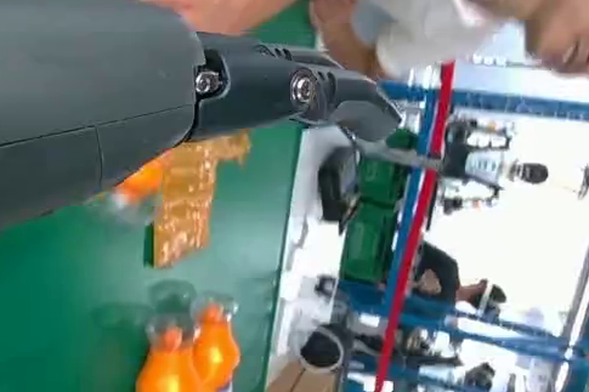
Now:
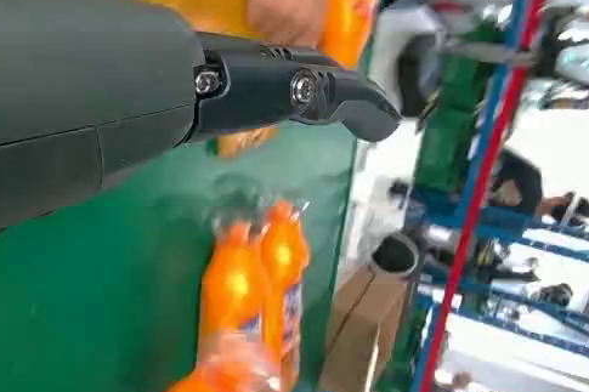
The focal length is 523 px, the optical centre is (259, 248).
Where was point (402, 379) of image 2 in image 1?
out of view
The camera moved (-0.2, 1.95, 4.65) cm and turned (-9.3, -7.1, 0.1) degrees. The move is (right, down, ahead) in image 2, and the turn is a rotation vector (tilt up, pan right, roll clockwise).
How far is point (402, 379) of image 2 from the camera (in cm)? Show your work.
Same point in image 1: out of view, so can't triangulate
Estimated depth ≈ 300.0 cm
